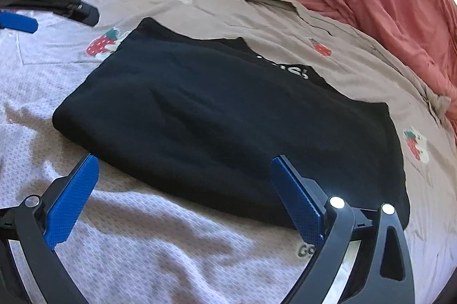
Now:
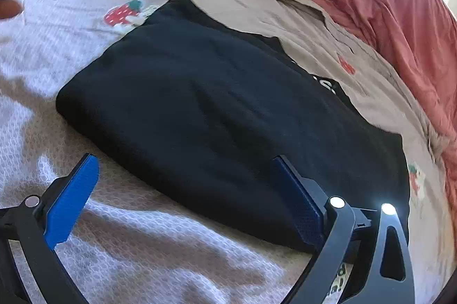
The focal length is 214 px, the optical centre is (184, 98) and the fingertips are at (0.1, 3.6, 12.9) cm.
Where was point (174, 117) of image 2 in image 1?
[140, 119]
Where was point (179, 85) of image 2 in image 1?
[143, 94]
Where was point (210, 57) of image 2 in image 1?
[169, 67]
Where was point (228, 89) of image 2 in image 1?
[184, 91]
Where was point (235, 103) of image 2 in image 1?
[190, 101]
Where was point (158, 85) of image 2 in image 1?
[127, 97]
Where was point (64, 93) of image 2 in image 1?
[57, 113]
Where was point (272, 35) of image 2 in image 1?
[237, 36]
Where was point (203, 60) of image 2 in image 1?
[163, 71]
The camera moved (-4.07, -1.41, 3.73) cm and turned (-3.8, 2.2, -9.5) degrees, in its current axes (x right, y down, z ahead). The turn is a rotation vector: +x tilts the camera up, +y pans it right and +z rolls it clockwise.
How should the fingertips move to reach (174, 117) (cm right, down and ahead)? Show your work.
Same point in image 1: (140, 119)
Lens distortion: small
Without the rotation = (140, 119) rotated by (3.8, -2.2, 9.5) degrees = (130, 97)
Shift in x = 130 - 174 = -44 px
Pixels from centre = 130 - 184 = -54 px
Depth = (focal length * move right - pixels from centre * move ahead) / shift = (214 * (-4.07) - (-54) * 3.73) / (-44) = (-870.98 - (-201.42)) / (-44) = -669.56 / (-44) = 15.2 cm
Right of the camera = (x - centre x) * depth / focal length = (174 - 184) * 15.2 / 214 = -0.7 cm
Down from the camera = (y - centre y) * depth / focal length = (117 - 98) * 15.2 / 214 = 1.3 cm
Offset = (right, down, depth) - fingertips = (-0.7, 1.3, 15.2) - (0.1, 3.6, 12.9) = (-0.8, -2.3, 2.3) cm
Would the fingertips close on that exact spot? no
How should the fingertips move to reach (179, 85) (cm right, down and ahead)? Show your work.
Same point in image 1: (143, 94)
Lens distortion: small
Without the rotation = (143, 94) rotated by (3.8, -2.2, 9.5) degrees = (137, 72)
Shift in x = 137 - 179 = -42 px
Pixels from centre = 137 - 184 = -47 px
Depth = (focal length * move right - pixels from centre * move ahead) / shift = (214 * (-4.07) - (-47) * 3.73) / (-42) = (-870.98 - (-175.31)) / (-42) = -695.67 / (-42) = 16.6 cm
Right of the camera = (x - centre x) * depth / focal length = (179 - 184) * 16.6 / 214 = -0.4 cm
Down from the camera = (y - centre y) * depth / focal length = (85 - 98) * 16.6 / 214 = -1.0 cm
Offset = (right, down, depth) - fingertips = (-0.4, -1.0, 16.6) - (0.1, 3.6, 12.9) = (-0.5, -4.6, 3.7) cm
Would the fingertips close on that exact spot? no
